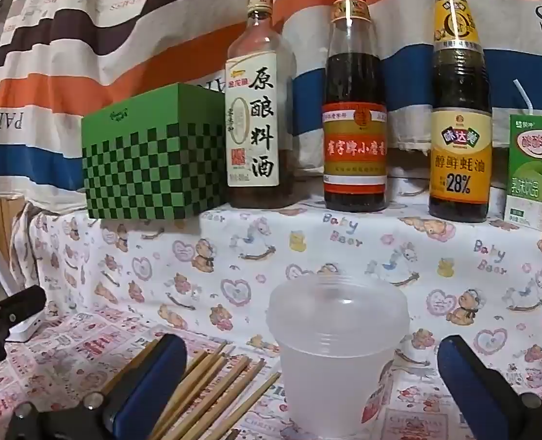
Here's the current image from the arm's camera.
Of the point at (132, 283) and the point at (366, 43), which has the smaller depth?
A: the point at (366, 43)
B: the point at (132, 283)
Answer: A
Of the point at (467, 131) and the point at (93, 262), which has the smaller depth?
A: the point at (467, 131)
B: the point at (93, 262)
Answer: A
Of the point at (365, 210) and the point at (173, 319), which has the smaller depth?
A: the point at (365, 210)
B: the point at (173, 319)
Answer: A
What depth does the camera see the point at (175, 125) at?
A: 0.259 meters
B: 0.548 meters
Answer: A
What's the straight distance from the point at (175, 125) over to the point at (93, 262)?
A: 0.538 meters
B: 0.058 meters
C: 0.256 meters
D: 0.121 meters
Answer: C
